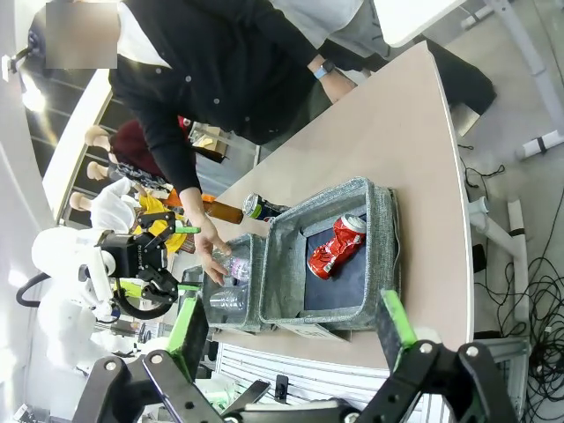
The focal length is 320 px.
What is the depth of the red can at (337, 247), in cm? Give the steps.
True size: about 12.7 cm
Edges: (317, 275), (359, 217)
Size in pixels = sqrt((359 - 317)^2 + (275 - 217)^2) = 72 px
Distance = focal length * true size / size in pixels = 320 * 12.7 / 72 = 56.4 cm
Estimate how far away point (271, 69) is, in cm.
82.0
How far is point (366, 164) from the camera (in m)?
0.598
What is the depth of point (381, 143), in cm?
57.5
